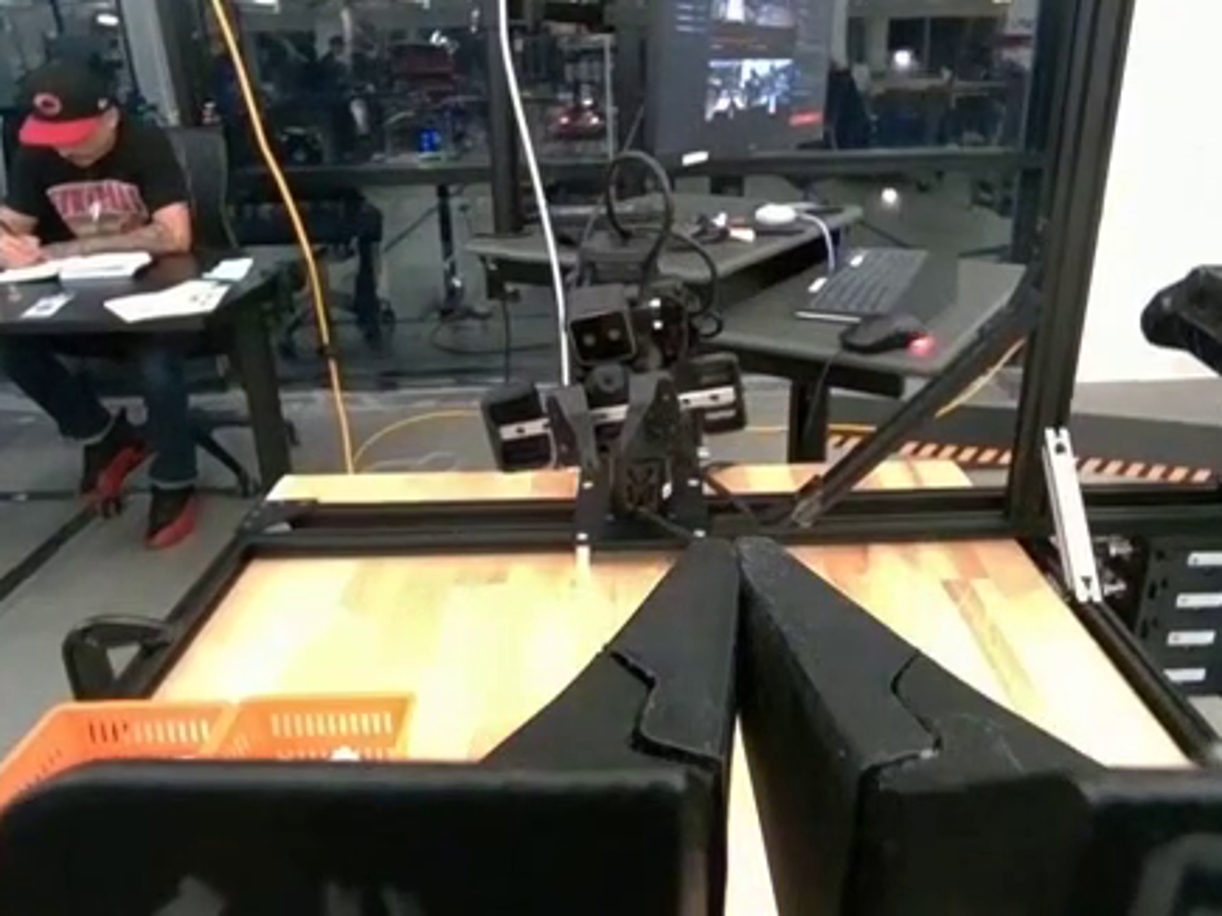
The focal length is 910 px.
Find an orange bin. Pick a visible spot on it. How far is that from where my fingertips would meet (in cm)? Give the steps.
Where the fingertips would meet: at (735, 581), depth ~ 11.0 cm
Orange bin: at (279, 729), depth ~ 56.1 cm
Ahead = object depth - fingertip depth = 56.1 - 11.0 = 45.1 cm
Right of the fingertips ~ -24.1 cm
Down from the fingertips ~ 17.1 cm
Total distance = sqrt(ahead**2 + right**2 + down**2) = sqrt(45.1**2 + (-24.1)**2 + 17.1**2) = 53.9 cm
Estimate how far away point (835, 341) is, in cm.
115.2
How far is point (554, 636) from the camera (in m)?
0.710
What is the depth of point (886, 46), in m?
3.209
